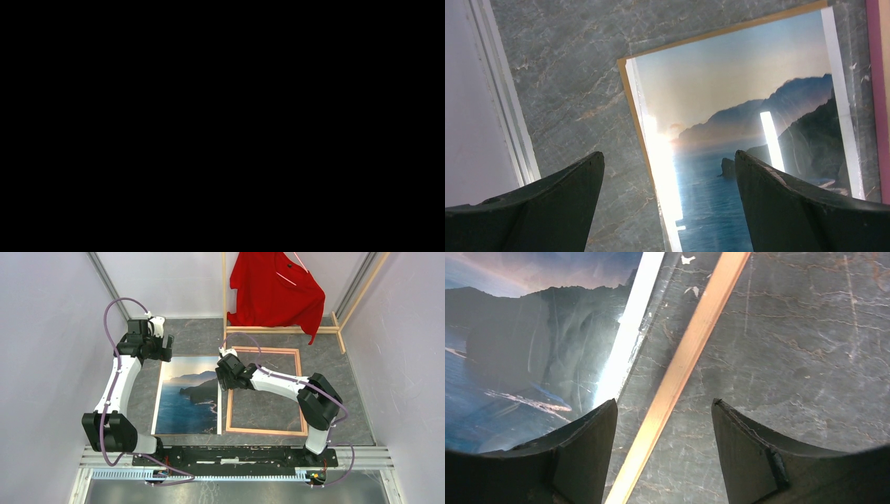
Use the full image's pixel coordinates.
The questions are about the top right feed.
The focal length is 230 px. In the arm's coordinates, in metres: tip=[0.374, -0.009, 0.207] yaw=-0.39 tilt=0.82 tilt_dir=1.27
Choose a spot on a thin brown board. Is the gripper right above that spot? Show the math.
Thin brown board: at (629, 99)
Where the gripper would land: (681, 129)
Gap right in the picture: about -0.079 m
Gap up in the picture: about 0.045 m
Picture right, in the arm's axes = (cos(yaw), sin(yaw)) = (cos(-0.39), sin(-0.39)) = (0.925, -0.380)
Picture up, in the arm's axes = (-sin(yaw), cos(yaw)) = (0.380, 0.925)
Move = gap right * picture right + gap up * picture up = -0.079 * (0.925, -0.380) + 0.045 * (0.380, 0.925) = (-0.056, 0.072) m
New position = tip + move = (0.374, -0.009) + (-0.056, 0.072) = (0.318, 0.063) m
Length of the move = sqrt((-0.056)^2 + 0.072^2) = 0.091 m
Lined up (within 0.02 m)? 0.091 >= 0.02, so no
